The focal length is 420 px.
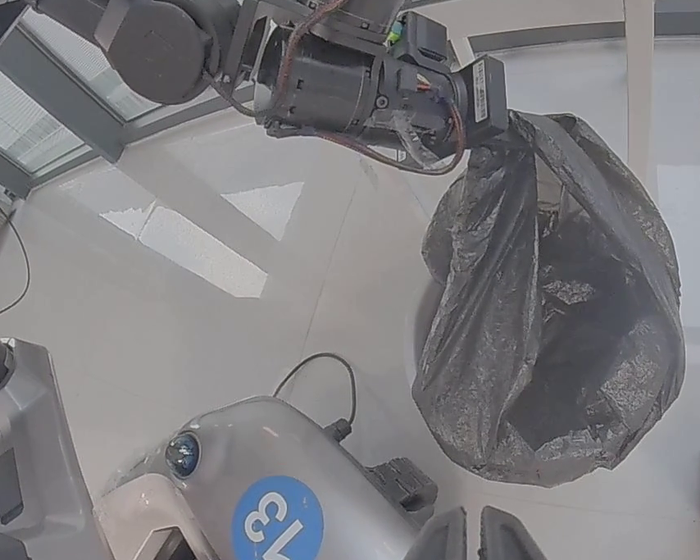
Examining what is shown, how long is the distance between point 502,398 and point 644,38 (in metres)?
0.332

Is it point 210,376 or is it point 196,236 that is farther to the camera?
point 196,236

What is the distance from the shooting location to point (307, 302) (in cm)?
80.5

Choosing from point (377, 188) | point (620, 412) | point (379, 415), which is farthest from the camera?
point (377, 188)

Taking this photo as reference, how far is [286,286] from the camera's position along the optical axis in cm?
85.3

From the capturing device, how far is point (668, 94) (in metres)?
0.578

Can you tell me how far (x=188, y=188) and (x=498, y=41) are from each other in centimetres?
94.6

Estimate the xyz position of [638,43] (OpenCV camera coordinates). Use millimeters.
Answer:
(238, -215, 283)

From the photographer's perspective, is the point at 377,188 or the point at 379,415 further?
the point at 377,188

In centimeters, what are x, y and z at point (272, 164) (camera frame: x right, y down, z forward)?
(-20.2, -28.8, 107.7)

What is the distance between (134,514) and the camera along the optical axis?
46.3cm

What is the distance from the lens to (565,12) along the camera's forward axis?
0.961 feet

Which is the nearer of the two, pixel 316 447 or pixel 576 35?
pixel 316 447

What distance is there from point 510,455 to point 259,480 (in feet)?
0.767

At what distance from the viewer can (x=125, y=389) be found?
1.024 meters

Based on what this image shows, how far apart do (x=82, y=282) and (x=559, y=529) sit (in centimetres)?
159.8

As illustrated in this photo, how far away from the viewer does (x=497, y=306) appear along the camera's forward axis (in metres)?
0.323

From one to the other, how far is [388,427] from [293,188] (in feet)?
1.955

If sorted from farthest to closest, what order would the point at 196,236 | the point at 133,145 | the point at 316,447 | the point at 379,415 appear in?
the point at 133,145 → the point at 196,236 → the point at 379,415 → the point at 316,447

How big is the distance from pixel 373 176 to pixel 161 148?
3.444 ft

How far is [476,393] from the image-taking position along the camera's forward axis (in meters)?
0.312

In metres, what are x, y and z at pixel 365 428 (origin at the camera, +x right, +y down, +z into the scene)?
(0.017, 0.224, 0.629)

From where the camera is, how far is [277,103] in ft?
0.688
